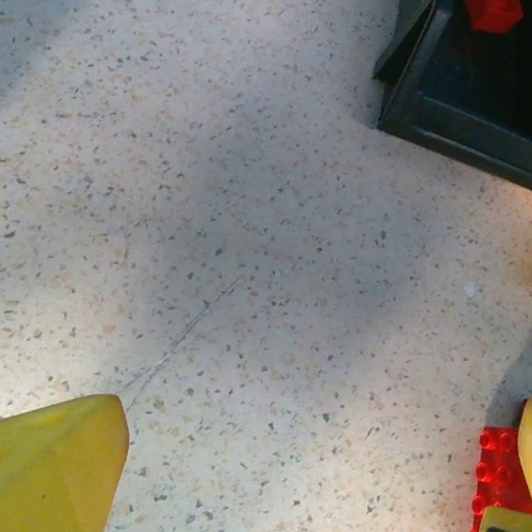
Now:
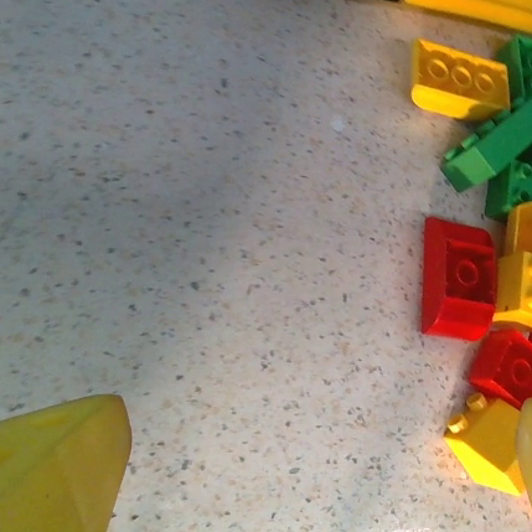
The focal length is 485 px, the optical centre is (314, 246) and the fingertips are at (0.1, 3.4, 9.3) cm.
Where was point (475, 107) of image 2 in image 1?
out of view
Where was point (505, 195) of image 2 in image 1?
out of view
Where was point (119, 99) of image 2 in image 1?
[298, 233]
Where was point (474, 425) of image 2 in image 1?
out of view
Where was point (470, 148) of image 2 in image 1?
out of view
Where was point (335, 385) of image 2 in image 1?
out of view
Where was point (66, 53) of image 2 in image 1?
[265, 186]
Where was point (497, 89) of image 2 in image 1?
out of view
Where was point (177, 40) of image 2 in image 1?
[353, 190]
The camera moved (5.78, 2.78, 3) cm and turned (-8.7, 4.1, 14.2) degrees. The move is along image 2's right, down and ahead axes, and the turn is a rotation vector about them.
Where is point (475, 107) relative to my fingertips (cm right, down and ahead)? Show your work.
Same point in image 1: out of view, so can't triangulate
Depth ≈ 27.8 cm
Right of the camera = (x - centre x) · depth / focal length = (475 - 314) · 27.8 / 485 = 9.2 cm
Down from the camera = (y - centre y) · depth / focal length = (107 - 246) · 27.8 / 485 = -8.0 cm
Offset = (right, down, depth) - fingertips = (9.2, -8.0, 27.8) - (0.1, 3.4, 9.3) = (9.1, -11.4, 18.5) cm
If I closed now, would that point be between the fingertips? no
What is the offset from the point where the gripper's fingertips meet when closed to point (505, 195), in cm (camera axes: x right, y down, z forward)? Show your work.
Same point in image 1: out of view, so can't triangulate
Depth ≈ 27.3 cm
Right of the camera = (x - centre x) · depth / focal length = (505 - 314) · 27.3 / 485 = 10.8 cm
Down from the camera = (y - centre y) · depth / focal length = (195 - 246) · 27.3 / 485 = -2.9 cm
Offset = (right, down, depth) - fingertips = (10.8, -2.9, 27.3) - (0.1, 3.4, 9.3) = (10.7, -6.3, 18.0) cm
If I closed now, would that point be between the fingertips? no
